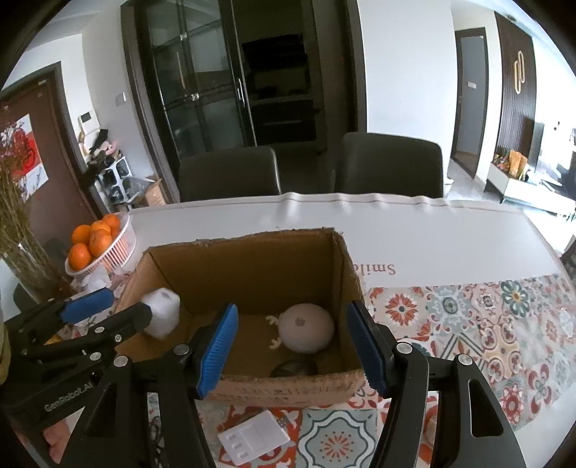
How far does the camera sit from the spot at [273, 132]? It's roughly 288.8 cm from the lens.
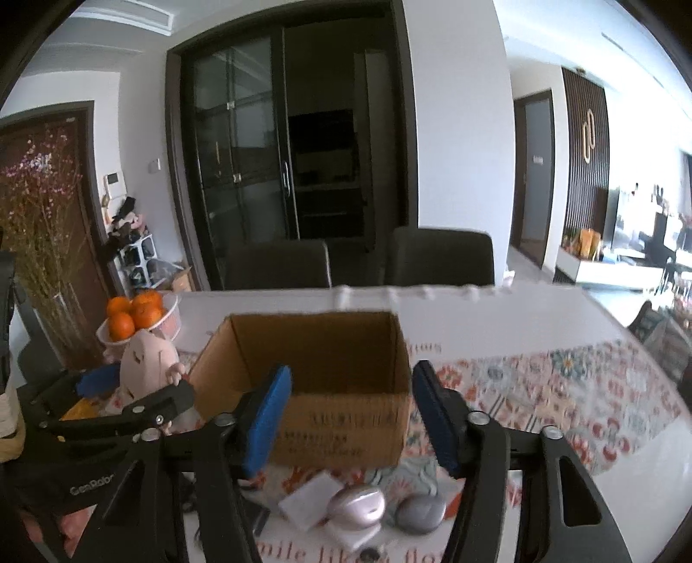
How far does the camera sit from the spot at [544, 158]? It's roughly 235.7 cm from the lens.
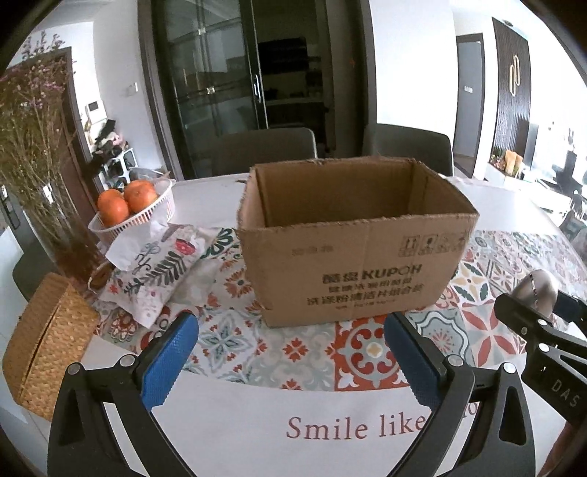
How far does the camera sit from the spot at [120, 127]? It's roughly 127.0 cm from the lens.
